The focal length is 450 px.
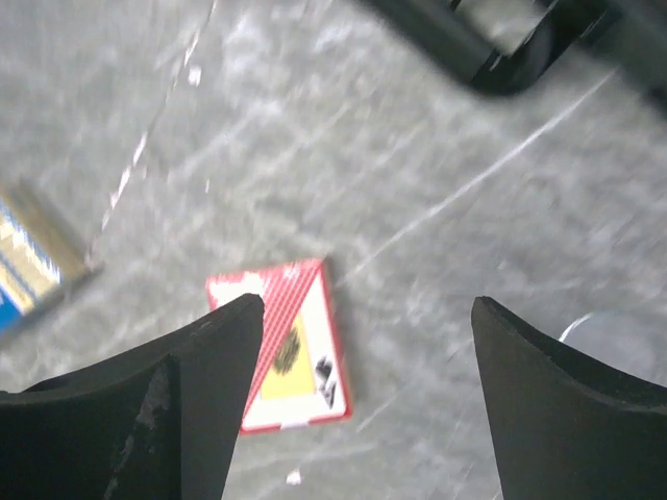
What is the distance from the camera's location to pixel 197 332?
0.11 m

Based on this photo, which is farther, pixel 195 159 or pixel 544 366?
pixel 195 159

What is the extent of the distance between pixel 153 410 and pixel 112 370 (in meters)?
0.01

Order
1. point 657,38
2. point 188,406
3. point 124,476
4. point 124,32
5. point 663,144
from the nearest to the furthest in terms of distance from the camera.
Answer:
1. point 124,476
2. point 188,406
3. point 657,38
4. point 663,144
5. point 124,32

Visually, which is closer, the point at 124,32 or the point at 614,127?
the point at 614,127

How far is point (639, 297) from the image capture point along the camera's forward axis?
0.24 meters

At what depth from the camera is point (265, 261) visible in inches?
10.54

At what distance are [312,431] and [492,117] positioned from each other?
0.21 metres

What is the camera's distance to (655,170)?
234 mm

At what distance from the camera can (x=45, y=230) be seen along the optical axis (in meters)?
0.27

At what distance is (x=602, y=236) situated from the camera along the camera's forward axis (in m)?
0.24

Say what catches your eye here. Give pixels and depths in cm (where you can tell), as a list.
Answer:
- red deck (292, 349): 25.0 cm
- clear disc (610, 338)

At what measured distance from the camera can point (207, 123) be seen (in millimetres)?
261

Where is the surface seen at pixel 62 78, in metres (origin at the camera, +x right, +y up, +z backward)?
(-0.150, 0.095, -0.267)

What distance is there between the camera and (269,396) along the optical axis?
0.26 m

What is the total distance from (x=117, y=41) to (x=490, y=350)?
0.26 meters

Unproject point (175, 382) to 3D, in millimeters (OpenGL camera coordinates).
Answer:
(-31, -26, -92)

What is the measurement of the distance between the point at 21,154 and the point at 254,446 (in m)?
0.22
